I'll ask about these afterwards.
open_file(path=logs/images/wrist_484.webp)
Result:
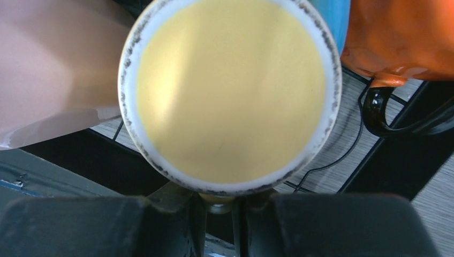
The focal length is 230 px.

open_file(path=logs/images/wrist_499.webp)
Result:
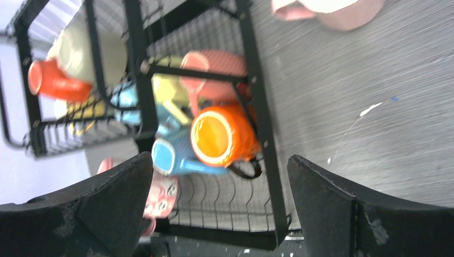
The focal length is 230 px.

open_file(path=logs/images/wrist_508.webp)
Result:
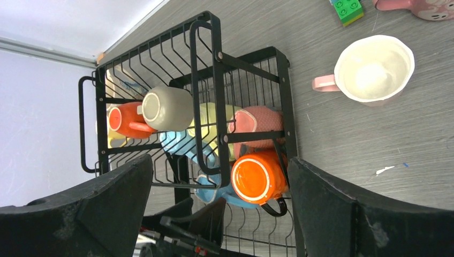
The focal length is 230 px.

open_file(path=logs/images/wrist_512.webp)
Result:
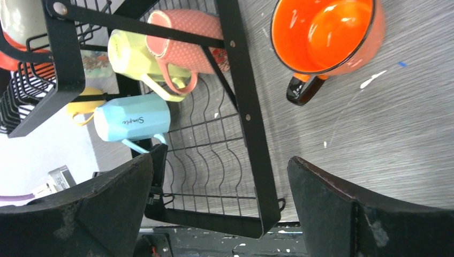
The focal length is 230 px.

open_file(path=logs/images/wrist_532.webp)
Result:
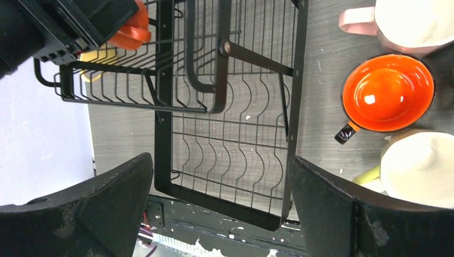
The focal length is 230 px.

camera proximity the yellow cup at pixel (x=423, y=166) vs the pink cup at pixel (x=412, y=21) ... pink cup
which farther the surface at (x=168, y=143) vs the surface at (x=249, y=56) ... surface at (x=168, y=143)
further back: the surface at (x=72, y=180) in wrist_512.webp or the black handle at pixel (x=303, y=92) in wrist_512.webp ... surface at (x=72, y=180) in wrist_512.webp
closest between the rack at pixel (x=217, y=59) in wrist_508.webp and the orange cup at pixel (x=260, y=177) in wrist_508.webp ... rack
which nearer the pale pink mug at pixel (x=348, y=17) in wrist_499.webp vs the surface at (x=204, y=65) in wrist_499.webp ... pale pink mug at pixel (x=348, y=17) in wrist_499.webp
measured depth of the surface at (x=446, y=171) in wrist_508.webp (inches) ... 13
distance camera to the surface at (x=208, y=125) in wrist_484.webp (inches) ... 2
